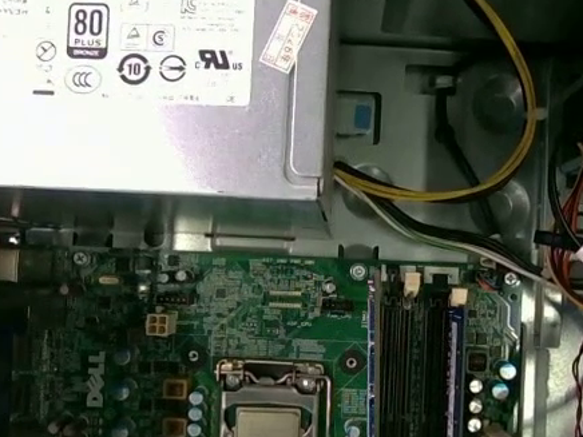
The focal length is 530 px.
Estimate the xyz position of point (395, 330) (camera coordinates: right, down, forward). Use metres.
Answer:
(0.048, 0.052, 0.239)

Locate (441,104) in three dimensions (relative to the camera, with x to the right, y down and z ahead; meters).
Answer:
(0.075, -0.056, 0.263)

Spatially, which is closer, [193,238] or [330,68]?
[330,68]

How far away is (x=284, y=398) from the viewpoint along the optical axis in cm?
24.2

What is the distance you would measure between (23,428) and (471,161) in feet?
0.820

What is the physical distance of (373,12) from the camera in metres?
0.229

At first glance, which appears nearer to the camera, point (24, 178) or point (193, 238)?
point (24, 178)

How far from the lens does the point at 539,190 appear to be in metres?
0.253

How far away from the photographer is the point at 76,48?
120mm

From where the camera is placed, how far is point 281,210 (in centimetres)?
13.7

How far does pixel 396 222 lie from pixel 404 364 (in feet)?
0.216

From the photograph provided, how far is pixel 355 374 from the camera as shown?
0.802 ft

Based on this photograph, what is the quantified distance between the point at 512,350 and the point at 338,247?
9.6 cm

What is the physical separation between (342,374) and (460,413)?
0.056 meters

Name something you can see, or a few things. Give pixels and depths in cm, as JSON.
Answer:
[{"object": "green motherboard", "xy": [253, 334], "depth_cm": 25.0}]

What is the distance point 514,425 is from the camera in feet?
0.756

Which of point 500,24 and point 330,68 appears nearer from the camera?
point 330,68

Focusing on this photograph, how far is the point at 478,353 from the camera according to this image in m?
0.234
